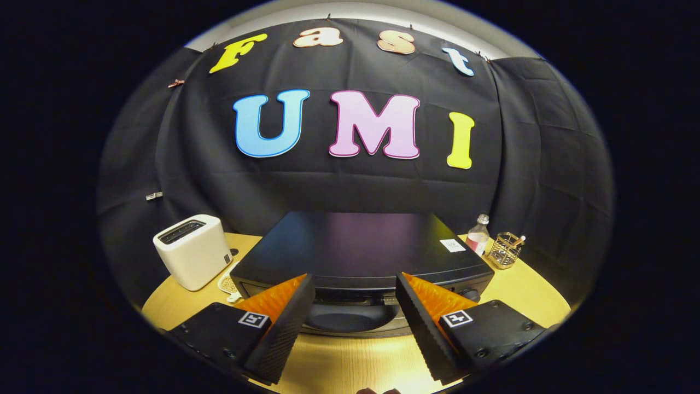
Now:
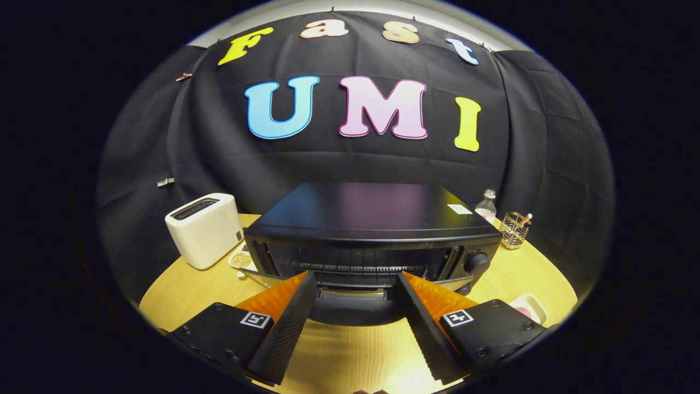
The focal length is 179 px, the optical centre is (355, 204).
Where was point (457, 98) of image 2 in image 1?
[450, 114]
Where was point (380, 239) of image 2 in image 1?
[368, 289]
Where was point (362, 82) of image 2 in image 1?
[354, 97]
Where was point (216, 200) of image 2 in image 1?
[202, 222]
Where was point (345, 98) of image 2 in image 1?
[336, 114]
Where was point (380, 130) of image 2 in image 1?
[371, 150]
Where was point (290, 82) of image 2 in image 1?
[279, 96]
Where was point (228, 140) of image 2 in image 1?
[216, 156]
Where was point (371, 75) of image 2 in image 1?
[364, 90]
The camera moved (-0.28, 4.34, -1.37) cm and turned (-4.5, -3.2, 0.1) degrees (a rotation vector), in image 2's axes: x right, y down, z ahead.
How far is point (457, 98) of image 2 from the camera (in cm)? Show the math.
In image 1: (450, 114)
Lens distortion: too large to triangulate
Depth by eye ≈ 59.1 cm
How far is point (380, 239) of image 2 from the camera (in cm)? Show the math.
In image 1: (368, 289)
Lens distortion: too large to triangulate
Depth by eye ≈ 17.9 cm
